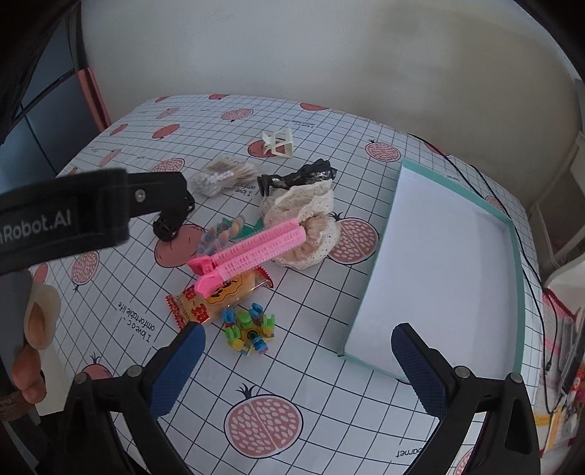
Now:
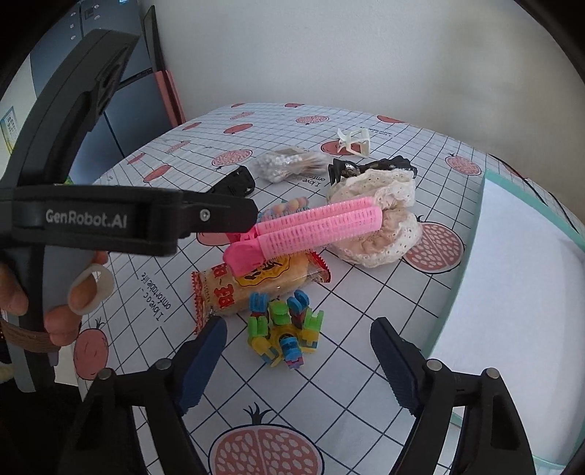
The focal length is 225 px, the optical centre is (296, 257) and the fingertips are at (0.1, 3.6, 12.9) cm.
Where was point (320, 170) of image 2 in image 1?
[250, 179]
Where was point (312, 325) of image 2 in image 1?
[269, 325]
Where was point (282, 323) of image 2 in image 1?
[249, 327]
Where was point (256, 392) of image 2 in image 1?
[241, 376]
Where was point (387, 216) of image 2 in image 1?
[310, 225]
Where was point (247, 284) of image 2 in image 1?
[214, 301]
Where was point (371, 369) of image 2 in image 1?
[315, 343]
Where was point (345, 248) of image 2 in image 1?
[280, 258]
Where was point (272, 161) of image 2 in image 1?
[208, 179]
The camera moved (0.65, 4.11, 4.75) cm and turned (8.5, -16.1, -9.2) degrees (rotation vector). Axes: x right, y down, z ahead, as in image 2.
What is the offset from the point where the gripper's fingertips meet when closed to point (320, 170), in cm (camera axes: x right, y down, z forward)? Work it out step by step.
Match in image 1: (250, 179)
Lens distortion: small
With the camera's turn undone = (250, 179) rotated by (-8.5, 16.1, 9.2) degrees = (324, 214)
Parallax in y = 214 − 170 = 44 px
Pixels from centre = 214 − 257 = -43 px
Depth = (focal length × move down − pixels from centre × move ahead) / parallax = (225 × 4.11 − (-43) × 4.75) / 44 = (924.75 − (-204.25)) / 44 = 1129 / 44 = 25.7 cm
Right of the camera ≈ 2.8 cm
Down from the camera ≈ -10.6 cm
From the fingertips = (right, down, depth) − fingertips = (2.8, -10.6, 25.7) − (0.1, 3.6, 12.9) = (2.7, -14.2, 12.8) cm
Between the fingers? no
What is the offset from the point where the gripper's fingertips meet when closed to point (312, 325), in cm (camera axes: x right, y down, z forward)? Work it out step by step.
Match in image 1: (269, 325)
Lens distortion: small
With the camera's turn undone = (269, 325) rotated by (-8.5, 16.1, 9.2) degrees = (319, 363)
Parallax in y = 363 − 325 = 38 px
Pixels from centre = 363 − 257 = 106 px
Depth = (focal length × move down − pixels from centre × move ahead) / parallax = (225 × 4.11 − 106 × 4.75) / 38 = (924.75 − 503.5) / 38 = 421.25 / 38 = 11.1 cm
Right of the camera = (x − centre x) × depth / focal length = (312 − 296) × 11.1 / 225 = 0.8 cm
Down from the camera = (y − centre y) × depth / focal length = (325 − 257) × 11.1 / 225 = 3.4 cm
From the fingertips = (right, down, depth) − fingertips = (0.8, 3.4, 11.1) − (0.1, 3.6, 12.9) = (0.7, -0.2, -1.8) cm
Between the fingers? yes
